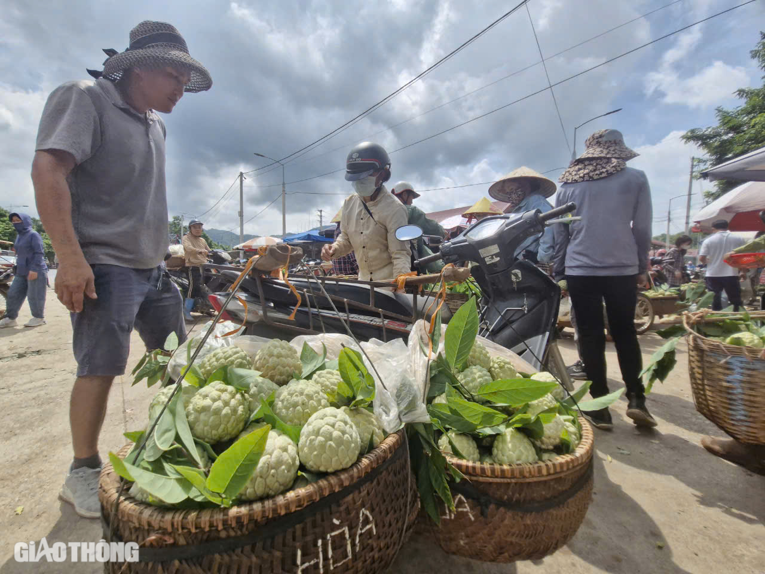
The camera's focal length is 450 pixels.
1. Of the conical straw hat seen at (522, 175) and the woman wearing helmet seen at (372, 218), which has the smaller depth?
Of the conical straw hat seen at (522, 175) and the woman wearing helmet seen at (372, 218), nearest the camera position is the woman wearing helmet.
2. From the image, estimate how long the woven straw sun hat seen at (155, 55) really is. Answer in meters. No need to be exact.
At its longest, the woven straw sun hat seen at (155, 55) measures roughly 0.4 metres.
3. camera to the woven straw sun hat seen at (155, 55) distance pls
Answer in meters. No need to be exact.
Looking through the camera, the woven straw sun hat seen at (155, 55) is about 1.5 metres away.
4. Determine the length of the conical straw hat seen at (522, 175). Answer in meters. No need to be exact.
The length of the conical straw hat seen at (522, 175) is about 0.4 metres.
